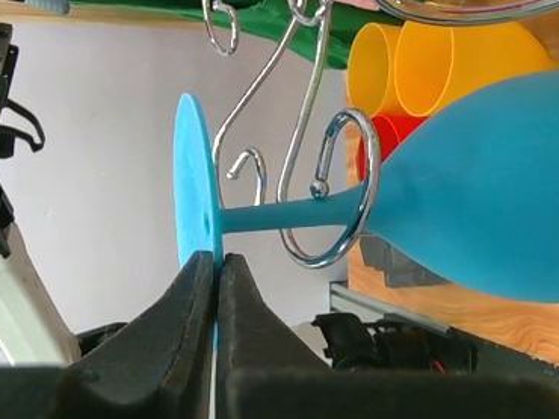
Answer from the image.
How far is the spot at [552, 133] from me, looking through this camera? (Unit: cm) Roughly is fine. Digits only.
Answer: 17
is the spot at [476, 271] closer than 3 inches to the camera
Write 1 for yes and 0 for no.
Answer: 0
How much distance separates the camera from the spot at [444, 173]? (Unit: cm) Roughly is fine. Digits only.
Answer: 17
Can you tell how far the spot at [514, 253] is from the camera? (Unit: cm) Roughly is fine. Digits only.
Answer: 17
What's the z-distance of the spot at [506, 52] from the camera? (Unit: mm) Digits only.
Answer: 428
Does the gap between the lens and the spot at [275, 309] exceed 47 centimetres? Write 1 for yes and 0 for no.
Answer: 1
